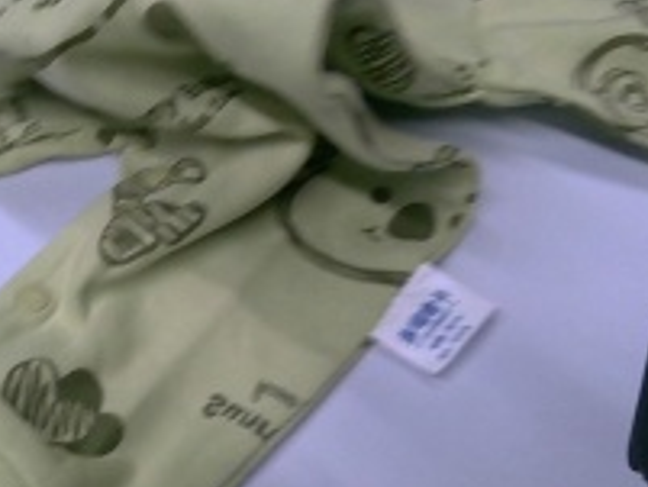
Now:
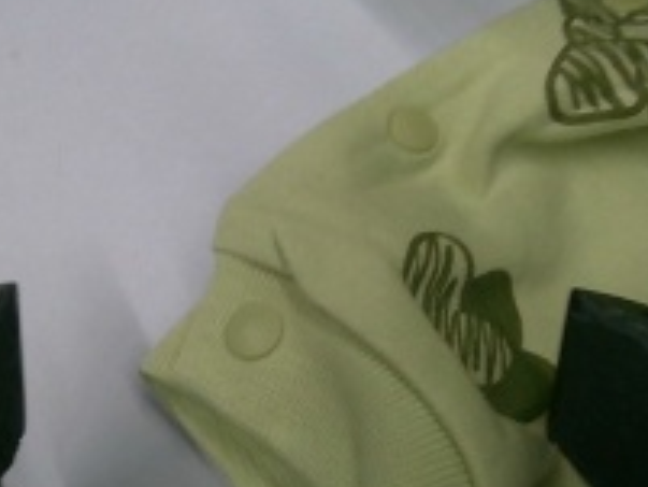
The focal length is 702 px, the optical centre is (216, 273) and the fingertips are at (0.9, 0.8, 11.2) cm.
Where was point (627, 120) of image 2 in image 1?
[154, 252]
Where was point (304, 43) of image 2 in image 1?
out of view
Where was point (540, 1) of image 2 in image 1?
[104, 193]
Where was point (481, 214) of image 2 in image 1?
[78, 336]
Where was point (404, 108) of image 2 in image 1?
[26, 286]
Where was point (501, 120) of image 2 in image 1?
[81, 276]
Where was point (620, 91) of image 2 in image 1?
[143, 237]
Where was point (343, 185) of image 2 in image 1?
out of view
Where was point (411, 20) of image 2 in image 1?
[49, 224]
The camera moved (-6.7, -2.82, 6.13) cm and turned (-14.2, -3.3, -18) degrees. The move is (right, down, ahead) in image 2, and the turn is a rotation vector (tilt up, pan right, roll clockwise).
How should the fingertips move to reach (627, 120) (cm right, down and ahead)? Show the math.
Same point in image 1: (154, 252)
Lens distortion: small
With the camera's turn undone = (154, 252) rotated by (14.2, 3.3, 18) degrees = (230, 63)
Disparity in x = 230 - 627 = -397 px
Pixels from centre = 230 - 216 = 14 px
Depth = (focal length * move right - pixels from centre * move ahead) / disparity = (702 * (-6.7) - 14 * 6.13) / (-397) = (-4703.4 - 85.82) / (-397) = -4789.22 / (-397) = 12.1 cm
Right of the camera = (x - centre x) * depth / focal length = (627 - 216) * 12.1 / 702 = 7.1 cm
Down from the camera = (y - centre y) * depth / focal length = (120 - 273) * 12.1 / 702 = -2.6 cm
From the fingertips = (right, down, depth) - fingertips = (7.1, -2.6, 12.1) - (0.9, 0.8, 11.2) = (6.2, -3.4, 0.9) cm
Is that point where the fingertips would close? no
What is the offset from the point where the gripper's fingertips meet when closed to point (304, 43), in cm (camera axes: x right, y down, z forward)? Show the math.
Same point in image 1: out of view, so can't triangulate
Depth by eye ≈ 15.0 cm
Right of the camera = (x - centre x) * depth / focal length = (304 - 216) * 15.0 / 702 = 1.9 cm
Down from the camera = (y - centre y) * depth / focal length = (43 - 273) * 15.0 / 702 = -4.9 cm
From the fingertips = (right, down, depth) - fingertips = (1.9, -4.9, 15.0) - (0.9, 0.8, 11.2) = (1.0, -5.7, 3.8) cm
Is that point where the fingertips would close? no
